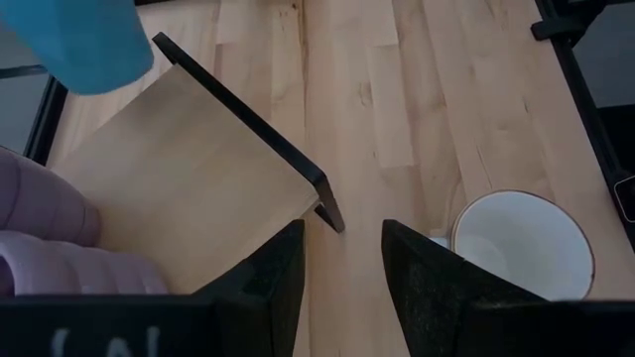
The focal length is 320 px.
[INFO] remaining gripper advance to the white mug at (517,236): 124 millimeters.
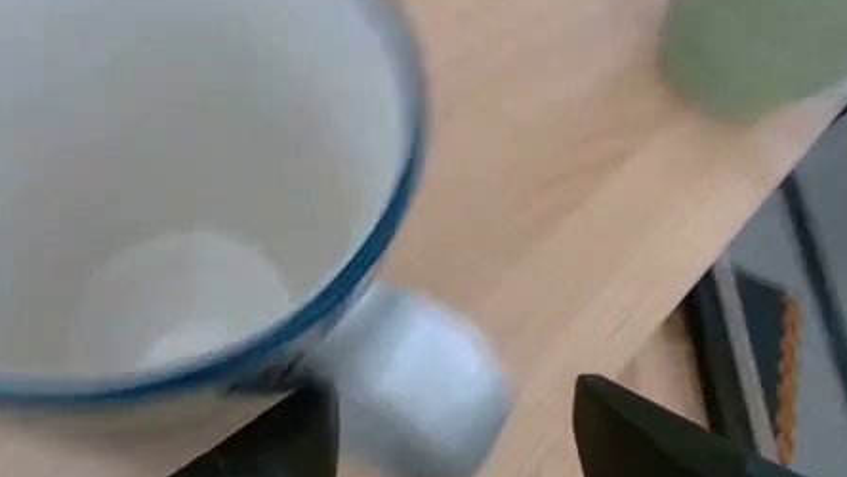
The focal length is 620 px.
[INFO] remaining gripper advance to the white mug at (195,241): 75 millimeters.
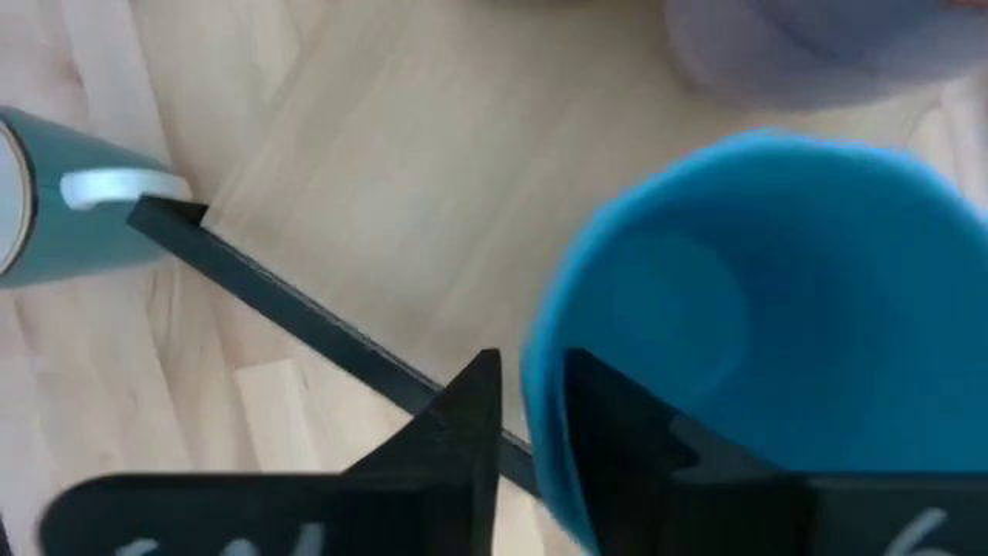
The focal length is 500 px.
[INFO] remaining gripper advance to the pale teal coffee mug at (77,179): 141 millimeters.
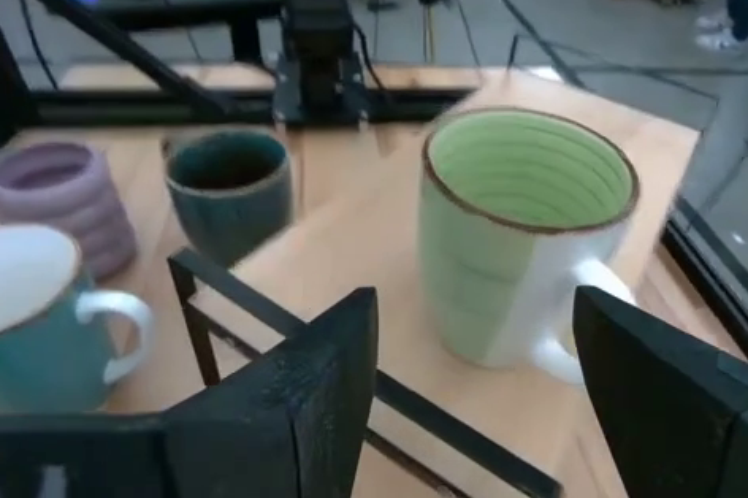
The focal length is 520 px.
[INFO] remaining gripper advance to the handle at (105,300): 185 millimeters.
